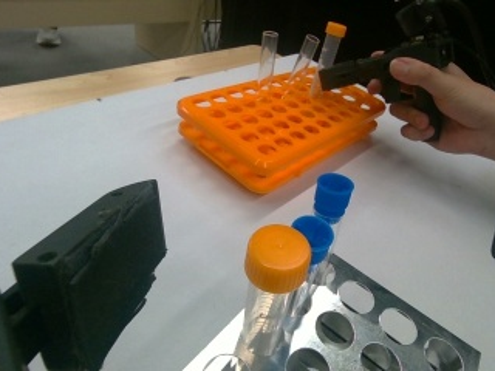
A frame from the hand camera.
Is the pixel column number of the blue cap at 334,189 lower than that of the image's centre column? No
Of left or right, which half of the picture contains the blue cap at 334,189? Right
